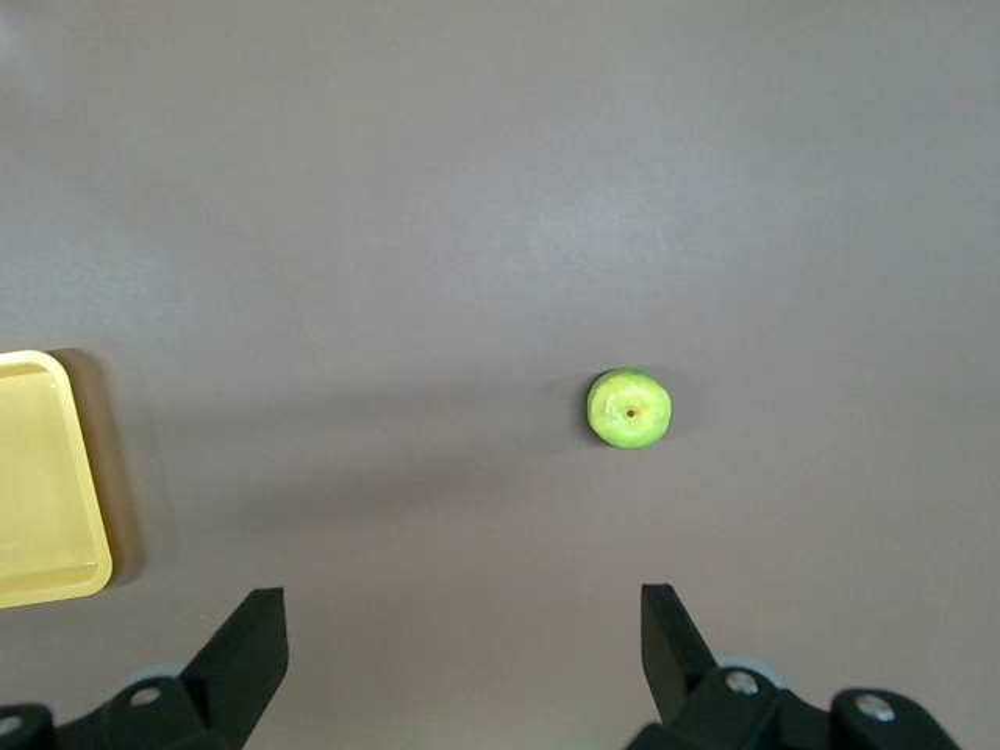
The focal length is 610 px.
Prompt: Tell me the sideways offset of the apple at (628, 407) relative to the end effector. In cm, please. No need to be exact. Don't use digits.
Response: right by thirteen centimetres

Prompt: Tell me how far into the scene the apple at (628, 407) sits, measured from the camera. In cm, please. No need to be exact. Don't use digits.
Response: fifty-eight centimetres

